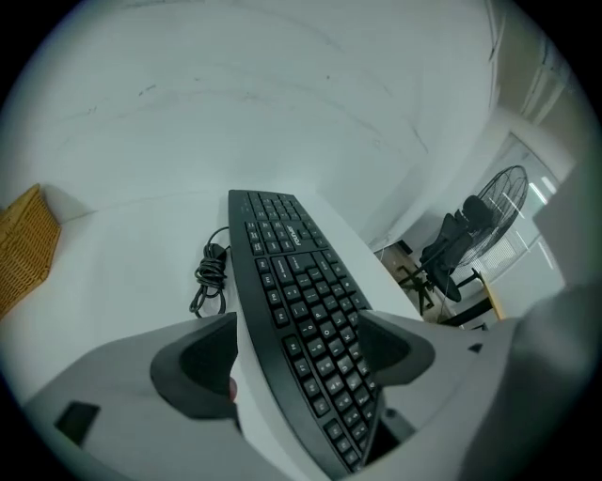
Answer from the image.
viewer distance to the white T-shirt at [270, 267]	No white T-shirt visible.
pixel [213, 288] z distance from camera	143 mm.
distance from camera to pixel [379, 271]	253 mm.
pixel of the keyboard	[296, 302]
